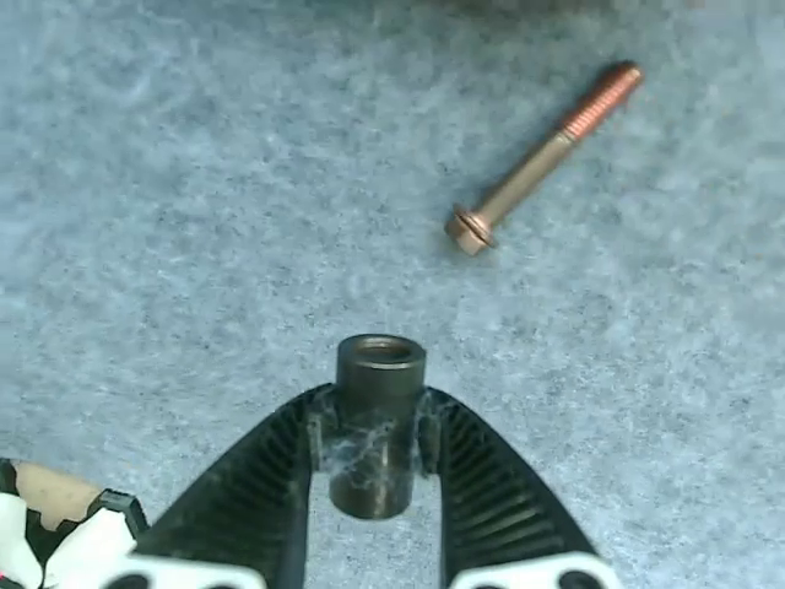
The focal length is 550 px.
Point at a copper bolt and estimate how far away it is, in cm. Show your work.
Pixel: (541, 158)
Opposite edges: (456, 243), (626, 61)
Size in pixels = √((626 − 456)² + (243 − 61)²) = 249 px
Actual size ≈ 7.5 cm
Depth = focal length × actual size / size in pixels = 550 × 7.5 / 249 = 16.6 cm
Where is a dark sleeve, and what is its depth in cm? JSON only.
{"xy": [382, 366], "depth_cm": 10.5}
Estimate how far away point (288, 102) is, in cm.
17.8
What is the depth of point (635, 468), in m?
0.226
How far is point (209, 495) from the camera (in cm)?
8.8
